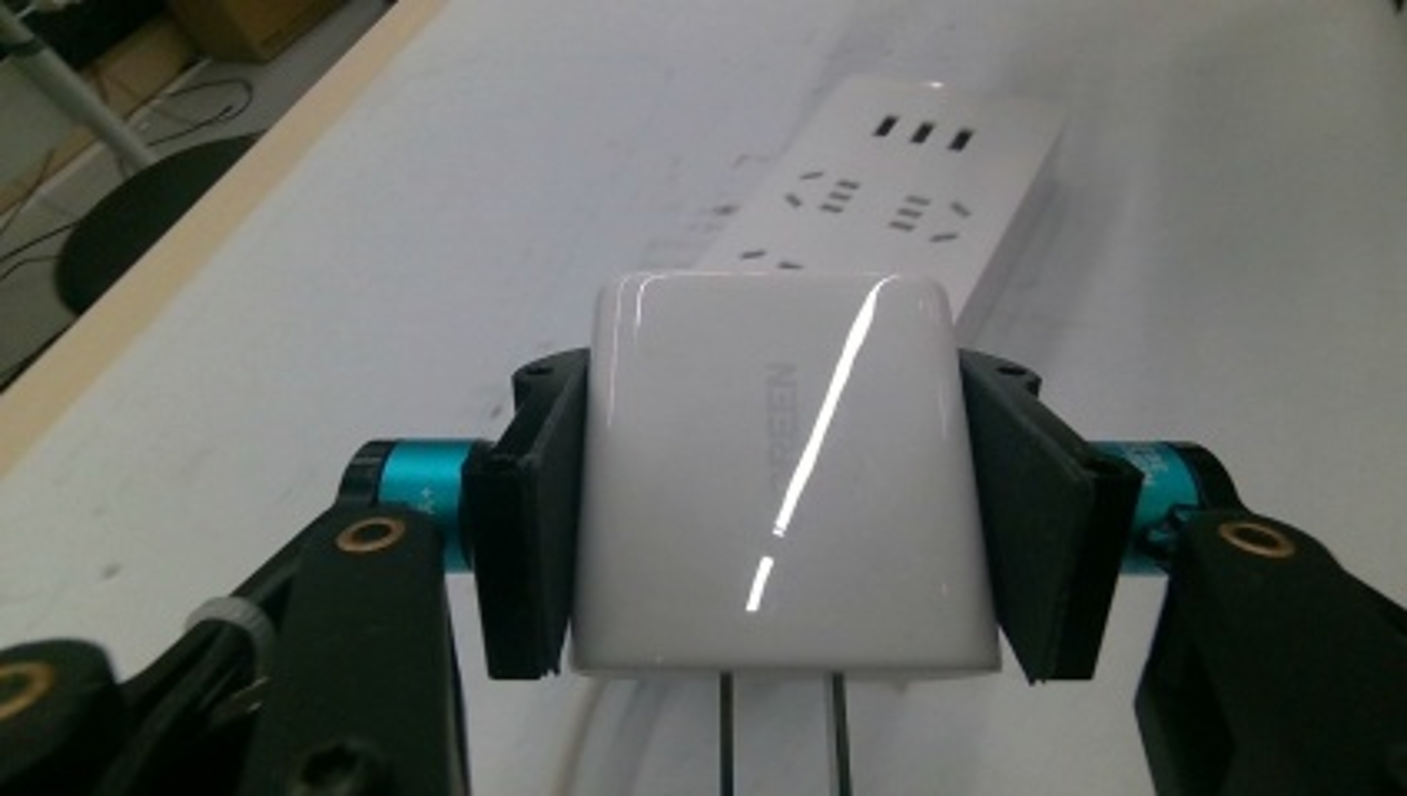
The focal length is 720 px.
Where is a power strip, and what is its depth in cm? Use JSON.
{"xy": [907, 187], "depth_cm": 24.3}
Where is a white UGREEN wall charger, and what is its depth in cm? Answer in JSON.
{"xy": [778, 555], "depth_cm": 8.8}
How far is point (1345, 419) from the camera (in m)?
0.20
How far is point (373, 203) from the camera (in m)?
0.36
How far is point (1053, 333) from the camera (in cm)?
23.3
